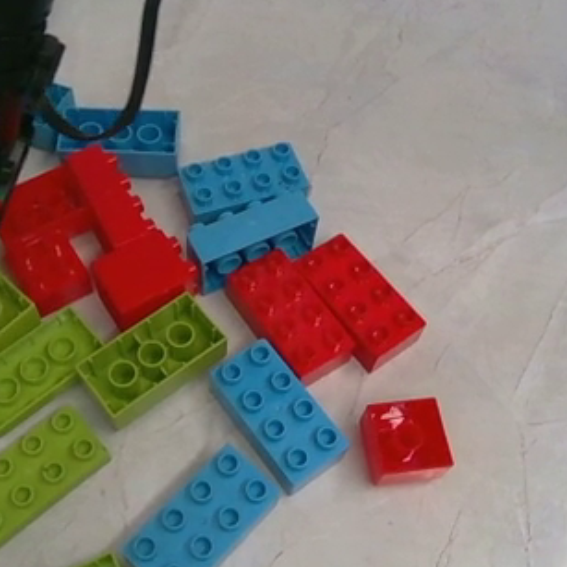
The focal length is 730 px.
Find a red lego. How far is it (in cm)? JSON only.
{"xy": [405, 438], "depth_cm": 31.1}
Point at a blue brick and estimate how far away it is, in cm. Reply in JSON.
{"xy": [290, 429], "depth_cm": 31.6}
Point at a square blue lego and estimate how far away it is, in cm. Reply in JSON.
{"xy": [183, 543], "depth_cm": 29.3}
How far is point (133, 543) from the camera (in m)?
0.29
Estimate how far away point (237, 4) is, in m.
0.47
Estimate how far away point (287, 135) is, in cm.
42.0
